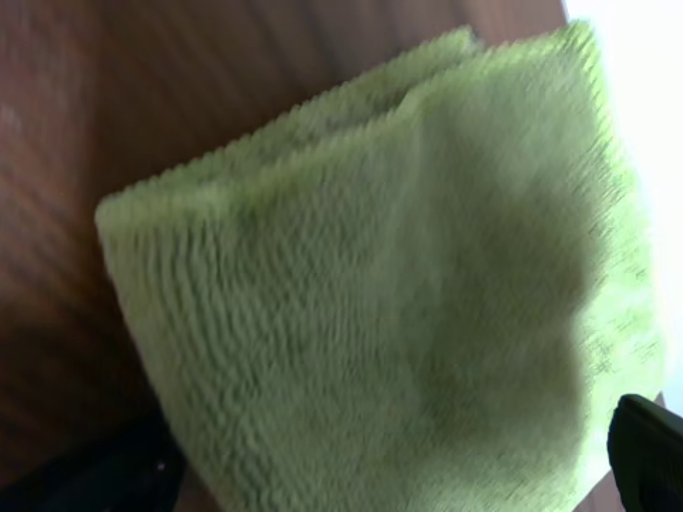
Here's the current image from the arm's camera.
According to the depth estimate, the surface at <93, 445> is 7.8 centimeters from the camera.
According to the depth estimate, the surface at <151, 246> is 7.9 centimeters from the camera.
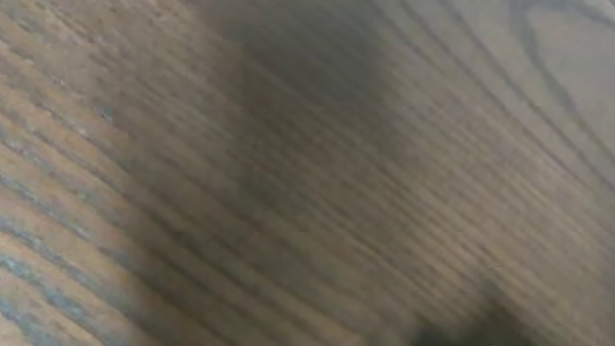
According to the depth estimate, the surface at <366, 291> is 25.5 centimeters from the camera.
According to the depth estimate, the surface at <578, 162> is 31.8 centimeters from the camera.
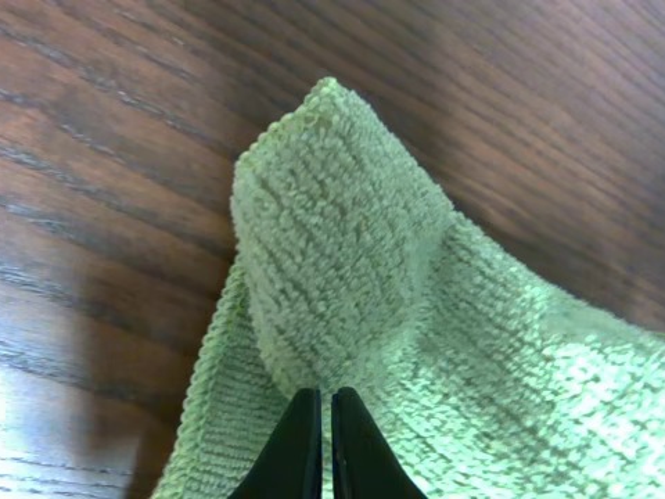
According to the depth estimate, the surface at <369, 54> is 12.3 centimeters from the camera.
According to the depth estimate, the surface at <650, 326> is 18.1 centimeters from the camera.
